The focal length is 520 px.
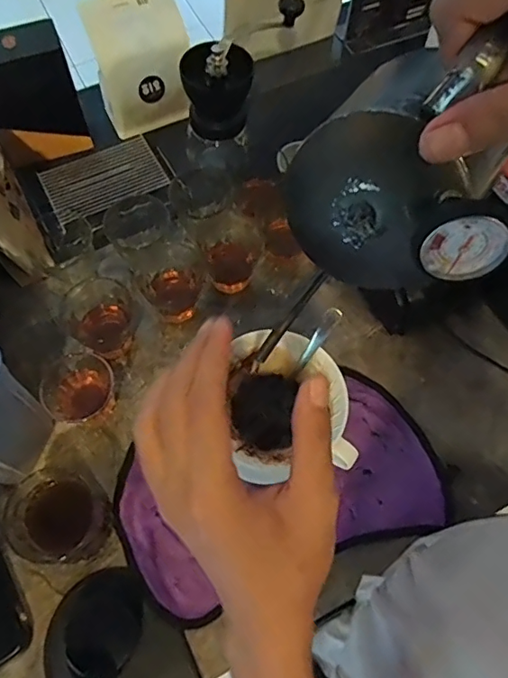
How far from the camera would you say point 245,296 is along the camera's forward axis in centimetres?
70.4

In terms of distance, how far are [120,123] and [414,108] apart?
23.83 inches

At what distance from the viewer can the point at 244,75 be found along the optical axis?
61.4cm

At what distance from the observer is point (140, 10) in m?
0.658

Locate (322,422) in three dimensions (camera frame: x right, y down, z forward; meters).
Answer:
(0.034, 0.042, 0.264)

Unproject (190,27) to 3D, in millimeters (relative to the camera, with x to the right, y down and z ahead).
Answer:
(-273, -1337, 2158)

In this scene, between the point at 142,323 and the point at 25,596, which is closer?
the point at 25,596

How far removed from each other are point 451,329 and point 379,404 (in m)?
0.140

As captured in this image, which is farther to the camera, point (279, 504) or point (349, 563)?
point (349, 563)

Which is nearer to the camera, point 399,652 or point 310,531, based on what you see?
point 310,531

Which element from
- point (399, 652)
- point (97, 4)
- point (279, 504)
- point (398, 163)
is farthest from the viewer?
point (97, 4)

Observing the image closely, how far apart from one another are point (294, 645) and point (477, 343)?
0.471 meters

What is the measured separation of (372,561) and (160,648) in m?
0.222

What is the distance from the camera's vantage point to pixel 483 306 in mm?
654

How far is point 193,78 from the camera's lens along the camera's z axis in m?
0.592

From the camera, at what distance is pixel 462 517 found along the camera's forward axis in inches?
21.77

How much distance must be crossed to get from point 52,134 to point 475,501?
69.5 cm

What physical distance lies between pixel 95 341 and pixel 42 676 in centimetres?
33.0

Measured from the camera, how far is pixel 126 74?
0.688 meters

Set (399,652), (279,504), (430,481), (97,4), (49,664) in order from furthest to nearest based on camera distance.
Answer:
(97,4) → (430,481) → (49,664) → (399,652) → (279,504)

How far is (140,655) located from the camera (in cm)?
49.2

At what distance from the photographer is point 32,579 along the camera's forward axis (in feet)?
1.684

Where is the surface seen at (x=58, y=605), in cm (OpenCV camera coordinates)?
(-19.1, 26.0, 50.9)
